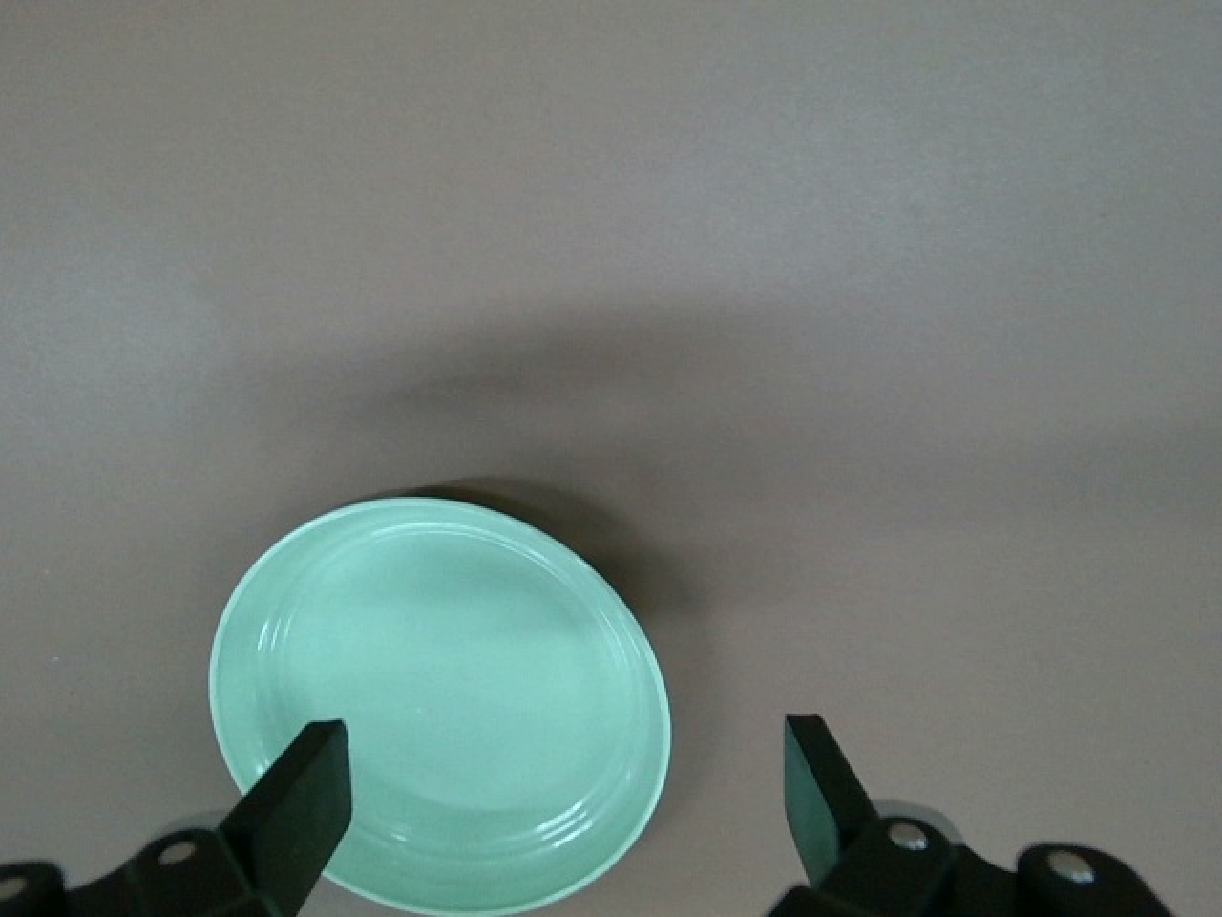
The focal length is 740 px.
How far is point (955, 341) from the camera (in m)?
0.277
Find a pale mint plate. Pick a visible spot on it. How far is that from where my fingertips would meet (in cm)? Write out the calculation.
Where the fingertips would meet: at (566, 730), depth ≈ 16.4 cm
Pale mint plate: at (489, 677), depth ≈ 32.6 cm
Ahead = object depth − fingertip depth = 32.6 − 16.4 = 16.2 cm
Right of the fingertips ≈ -4.5 cm
Down from the fingertips ≈ 3.6 cm
Distance = √(ahead² + right² + down²) = √(16.2² + (-4.5)² + 3.6²) = 17.2 cm
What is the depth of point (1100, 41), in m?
0.249
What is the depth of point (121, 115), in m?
0.286
